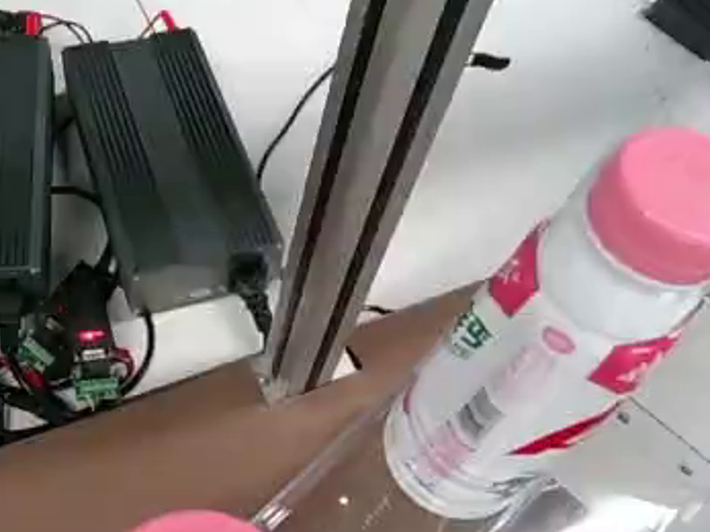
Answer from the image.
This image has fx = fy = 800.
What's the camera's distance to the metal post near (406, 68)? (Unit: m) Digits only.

0.316

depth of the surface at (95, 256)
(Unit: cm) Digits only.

61.6

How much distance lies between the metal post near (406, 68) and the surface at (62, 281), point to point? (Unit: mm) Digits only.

383

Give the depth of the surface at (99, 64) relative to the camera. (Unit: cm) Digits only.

66.1

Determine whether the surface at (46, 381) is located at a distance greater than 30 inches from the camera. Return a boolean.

false

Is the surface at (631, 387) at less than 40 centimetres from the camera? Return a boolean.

true

